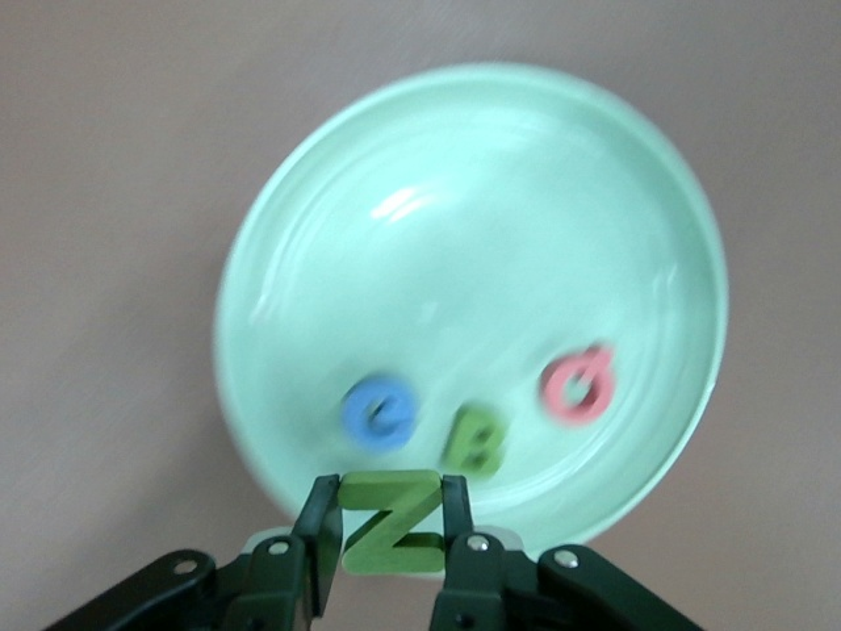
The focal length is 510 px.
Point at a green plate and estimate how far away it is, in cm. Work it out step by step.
Location: (486, 222)
Edge pixels: (230, 256), (721, 345)
Size in pixels = sqrt((721 - 230)^2 + (345 - 256)^2) = 499 px
True size: about 19.3 cm
Distance from the camera = focal length * true size / size in pixels = 510 * 19.3 / 499 = 19.7 cm
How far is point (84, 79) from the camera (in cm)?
18.0
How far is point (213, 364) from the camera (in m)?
0.207
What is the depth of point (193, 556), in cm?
11.1
